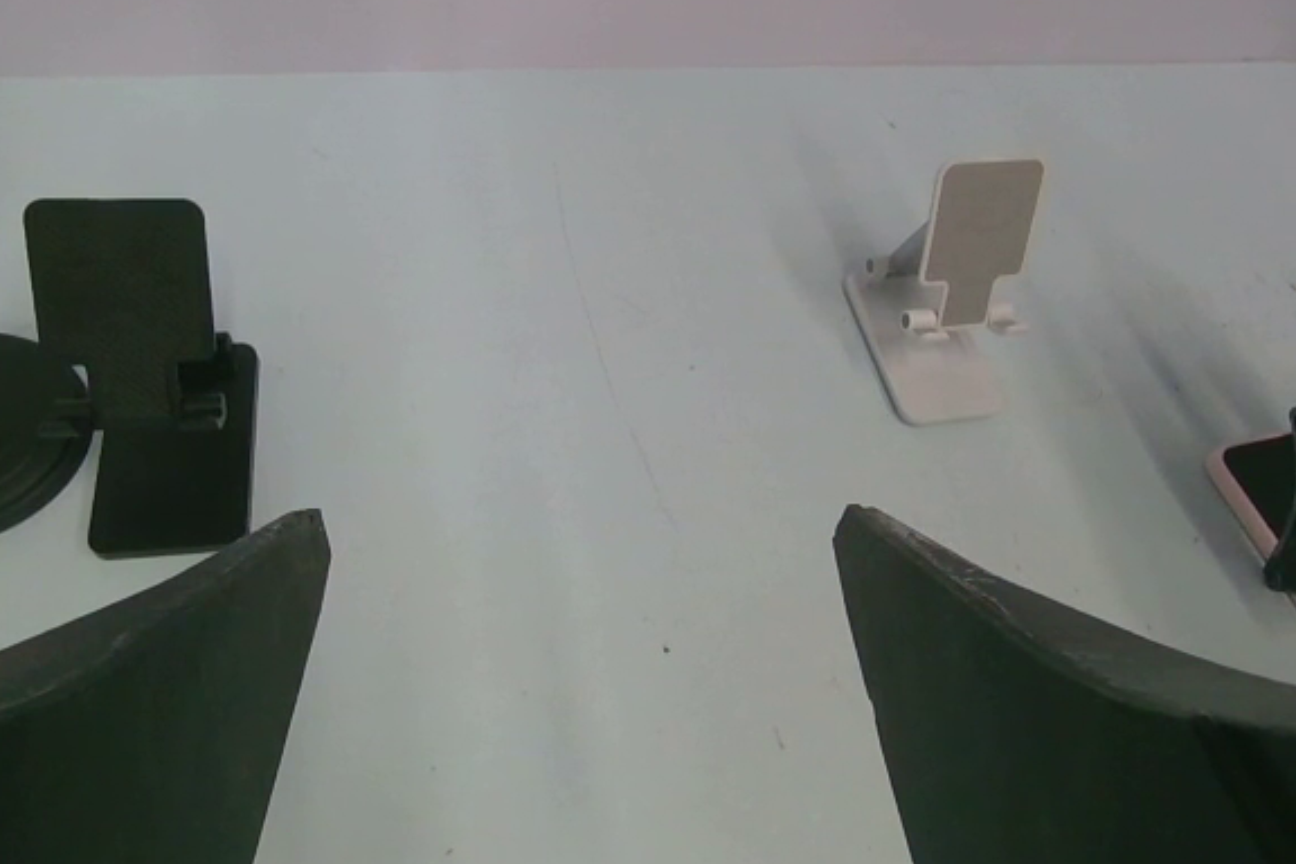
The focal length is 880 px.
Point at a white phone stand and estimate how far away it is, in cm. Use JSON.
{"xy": [934, 383], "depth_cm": 51.1}
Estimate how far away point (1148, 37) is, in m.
0.681
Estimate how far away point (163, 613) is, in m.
0.097
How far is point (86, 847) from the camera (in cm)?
7.9
